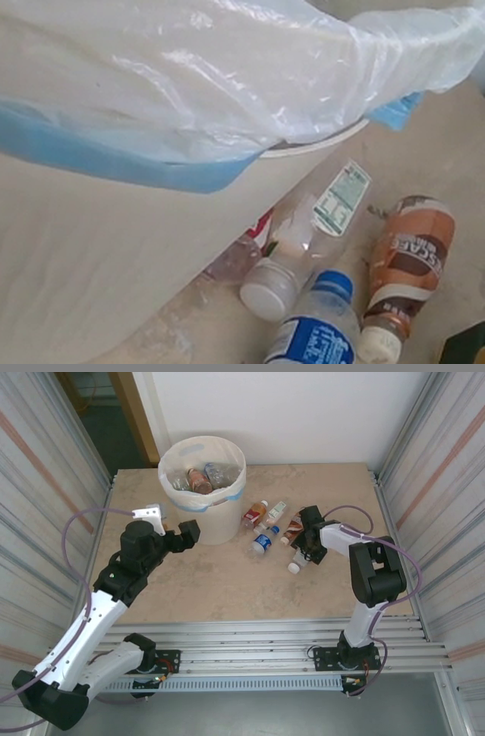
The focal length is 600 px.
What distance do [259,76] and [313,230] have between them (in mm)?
343

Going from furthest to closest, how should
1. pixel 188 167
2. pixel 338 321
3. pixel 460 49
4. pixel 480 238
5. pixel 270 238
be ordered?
pixel 480 238 > pixel 270 238 > pixel 338 321 > pixel 460 49 > pixel 188 167

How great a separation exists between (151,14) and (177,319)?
13.07 inches

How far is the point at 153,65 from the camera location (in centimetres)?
14.8

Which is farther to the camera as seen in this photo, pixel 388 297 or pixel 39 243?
pixel 388 297

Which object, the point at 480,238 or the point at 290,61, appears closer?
the point at 290,61

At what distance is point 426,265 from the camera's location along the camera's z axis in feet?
1.721

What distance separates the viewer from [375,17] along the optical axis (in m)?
0.185

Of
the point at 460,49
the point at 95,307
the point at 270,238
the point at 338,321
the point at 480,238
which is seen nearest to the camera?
the point at 460,49

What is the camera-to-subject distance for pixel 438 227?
55.3 centimetres

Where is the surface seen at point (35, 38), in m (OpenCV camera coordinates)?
(-0.052, -0.036, 0.145)

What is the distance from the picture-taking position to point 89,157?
0.175 meters

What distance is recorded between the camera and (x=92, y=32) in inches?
5.61

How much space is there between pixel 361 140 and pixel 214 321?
0.323 m

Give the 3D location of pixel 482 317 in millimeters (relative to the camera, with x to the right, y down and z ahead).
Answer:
(226, 128, 613)

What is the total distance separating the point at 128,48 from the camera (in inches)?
5.71

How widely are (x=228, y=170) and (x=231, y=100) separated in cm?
2.9

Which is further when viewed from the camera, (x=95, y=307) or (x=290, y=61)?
(x=95, y=307)

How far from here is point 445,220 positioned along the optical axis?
0.562 meters

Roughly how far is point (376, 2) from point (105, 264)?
19.3 cm

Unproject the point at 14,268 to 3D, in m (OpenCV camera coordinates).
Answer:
(-0.098, 0.038, 0.249)

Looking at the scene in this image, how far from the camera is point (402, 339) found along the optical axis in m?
0.497
